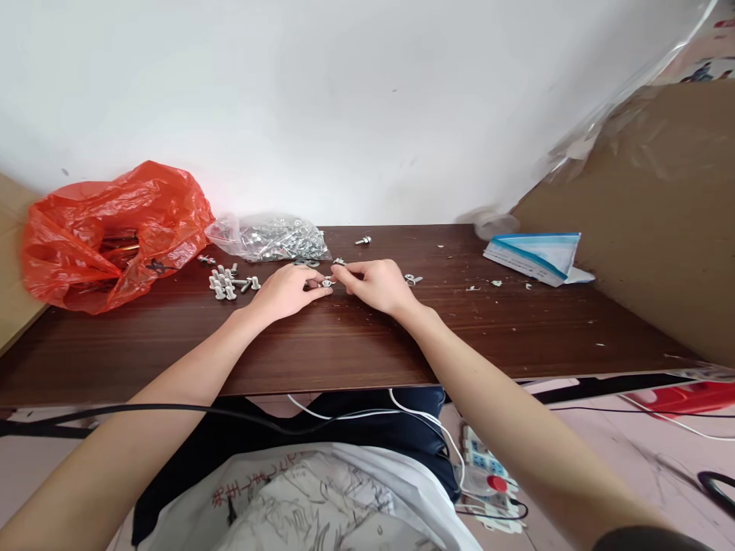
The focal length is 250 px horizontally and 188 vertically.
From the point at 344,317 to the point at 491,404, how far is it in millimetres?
165

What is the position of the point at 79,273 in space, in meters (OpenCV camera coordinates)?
(-0.354, -0.005, 0.222)

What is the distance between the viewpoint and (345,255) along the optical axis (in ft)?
1.440

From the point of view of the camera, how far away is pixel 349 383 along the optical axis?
25.4 cm

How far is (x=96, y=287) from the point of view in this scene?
249mm

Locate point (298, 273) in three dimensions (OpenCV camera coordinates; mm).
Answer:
(-81, -3, 286)

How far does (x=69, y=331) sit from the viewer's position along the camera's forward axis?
21.2 centimetres

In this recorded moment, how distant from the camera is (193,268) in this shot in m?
0.333

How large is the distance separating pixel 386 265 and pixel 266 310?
0.506 feet

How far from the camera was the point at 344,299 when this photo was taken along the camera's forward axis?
1.145ft

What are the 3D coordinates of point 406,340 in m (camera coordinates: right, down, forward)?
(0.043, 0.102, 0.318)

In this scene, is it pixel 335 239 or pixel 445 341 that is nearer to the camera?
pixel 445 341

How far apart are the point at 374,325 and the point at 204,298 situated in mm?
233

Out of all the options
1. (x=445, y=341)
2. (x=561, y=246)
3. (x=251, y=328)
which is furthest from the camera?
(x=561, y=246)

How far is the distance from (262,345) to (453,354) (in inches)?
7.64

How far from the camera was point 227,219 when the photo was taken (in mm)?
326

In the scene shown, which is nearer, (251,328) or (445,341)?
(251,328)

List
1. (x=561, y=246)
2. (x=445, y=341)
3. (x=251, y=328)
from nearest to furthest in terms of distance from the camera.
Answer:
(x=251, y=328), (x=445, y=341), (x=561, y=246)

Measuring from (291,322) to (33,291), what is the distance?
315mm

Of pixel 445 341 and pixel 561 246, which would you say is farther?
pixel 561 246

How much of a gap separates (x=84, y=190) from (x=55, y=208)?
0.050m

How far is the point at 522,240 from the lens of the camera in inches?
18.78

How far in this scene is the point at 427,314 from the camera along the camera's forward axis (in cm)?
29.6
